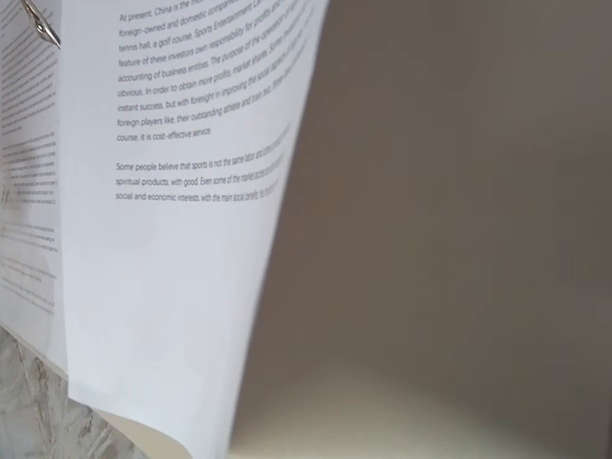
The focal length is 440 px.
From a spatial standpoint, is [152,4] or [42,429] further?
[42,429]

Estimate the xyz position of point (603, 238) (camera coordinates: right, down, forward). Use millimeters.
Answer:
(56, 2, 99)

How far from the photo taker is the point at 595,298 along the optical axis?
0.326 ft

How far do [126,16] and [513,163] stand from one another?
0.18m

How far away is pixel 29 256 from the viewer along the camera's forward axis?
1.023 feet

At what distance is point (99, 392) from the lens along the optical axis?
0.22m

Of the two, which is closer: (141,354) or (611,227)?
(611,227)

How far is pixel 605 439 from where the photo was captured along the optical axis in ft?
0.32

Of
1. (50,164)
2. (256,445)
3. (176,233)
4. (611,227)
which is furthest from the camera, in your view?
(50,164)

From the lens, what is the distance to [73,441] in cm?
26.4

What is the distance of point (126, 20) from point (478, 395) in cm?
20.1

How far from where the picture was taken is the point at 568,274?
0.335ft

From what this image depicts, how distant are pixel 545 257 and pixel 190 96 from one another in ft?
0.42

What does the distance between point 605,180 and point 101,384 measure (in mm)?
225

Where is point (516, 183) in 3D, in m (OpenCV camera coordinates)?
(0.044, -0.009, 0.108)

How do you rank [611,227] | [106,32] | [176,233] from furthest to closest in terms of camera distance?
[106,32]
[176,233]
[611,227]

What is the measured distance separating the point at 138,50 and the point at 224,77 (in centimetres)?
6.2

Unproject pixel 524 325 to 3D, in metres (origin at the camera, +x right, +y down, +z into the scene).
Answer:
(0.046, 0.020, 0.106)

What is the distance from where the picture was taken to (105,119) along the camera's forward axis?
20.8cm

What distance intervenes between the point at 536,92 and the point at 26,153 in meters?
0.34

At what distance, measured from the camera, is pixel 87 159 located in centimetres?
21.7

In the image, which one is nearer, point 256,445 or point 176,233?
point 256,445

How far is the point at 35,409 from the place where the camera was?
12.23 inches
